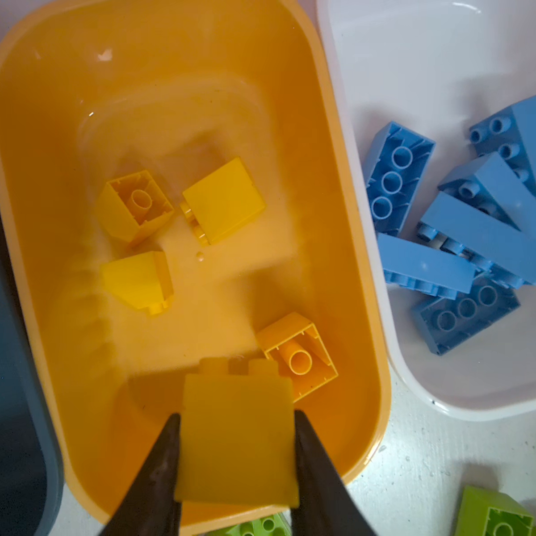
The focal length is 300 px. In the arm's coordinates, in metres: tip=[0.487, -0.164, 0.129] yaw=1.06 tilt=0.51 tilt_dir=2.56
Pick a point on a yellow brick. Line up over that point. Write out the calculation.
Yellow brick: pixel (236, 445)
Where the gripper would land: (226, 436)
Offset right in the picture ≈ 0.002 m
Offset up in the picture ≈ 0.006 m (measured parallel to the ground, though from here the point appears below the landing spot)
Picture right, in the arm's axes = (cos(yaw), sin(yaw)) = (cos(1.06), sin(1.06)) = (0.489, 0.872)
Picture up, in the arm's axes = (-sin(yaw), cos(yaw)) = (-0.872, 0.489)
Move = offset right * picture right + offset up * picture up = 0.002 * (0.489, 0.872) + 0.006 * (-0.872, 0.489) = (-0.004, 0.005) m
Goal = tip + move = (0.487, -0.164) + (-0.004, 0.005) = (0.483, -0.159) m
Distance to move = sqrt((-0.004)^2 + 0.005^2) = 0.006 m
Already lined up (within 0.02 m)? 0.006 < 0.02, so yes
